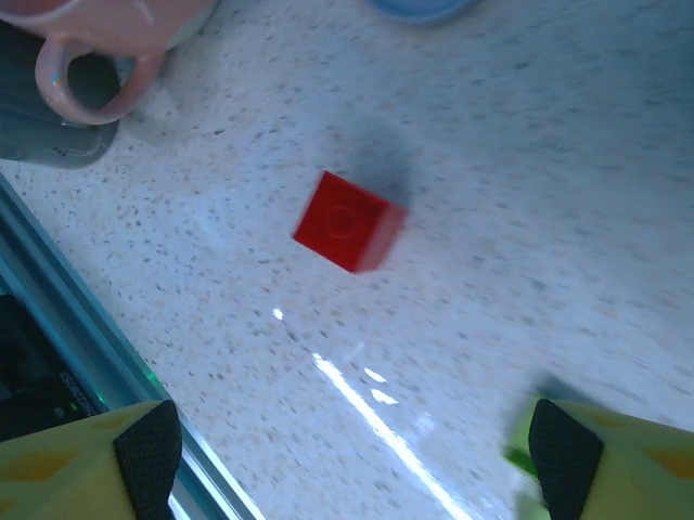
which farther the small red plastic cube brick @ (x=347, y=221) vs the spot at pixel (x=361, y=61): spot at pixel (x=361, y=61)
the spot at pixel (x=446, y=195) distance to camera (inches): 7.8
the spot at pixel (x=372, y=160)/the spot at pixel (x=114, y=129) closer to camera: spot at pixel (x=372, y=160)
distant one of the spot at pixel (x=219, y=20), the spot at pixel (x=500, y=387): spot at pixel (x=219, y=20)
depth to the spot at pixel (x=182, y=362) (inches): 9.8
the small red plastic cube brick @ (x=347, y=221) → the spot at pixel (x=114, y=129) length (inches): 7.0
